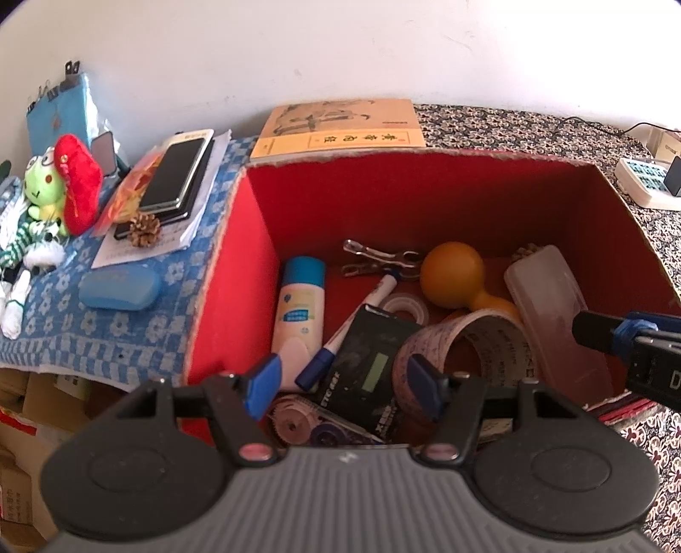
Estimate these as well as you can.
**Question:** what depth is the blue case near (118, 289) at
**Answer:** 30.8 cm

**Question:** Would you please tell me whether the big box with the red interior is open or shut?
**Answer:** The big box with the red interior is open at the top.

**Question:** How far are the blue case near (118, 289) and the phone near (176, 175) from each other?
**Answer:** 20.5 cm

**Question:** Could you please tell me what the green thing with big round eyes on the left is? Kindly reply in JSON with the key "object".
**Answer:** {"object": "plush frog toy"}

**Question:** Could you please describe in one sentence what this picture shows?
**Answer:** A black gripper is in front of a red-lined box holding assorted items such as a bottle, a marker and a roll of tape, with plush toys, a phone and papers on a blue patterned cloth to the left.

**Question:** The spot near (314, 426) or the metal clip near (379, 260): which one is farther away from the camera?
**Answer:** the metal clip

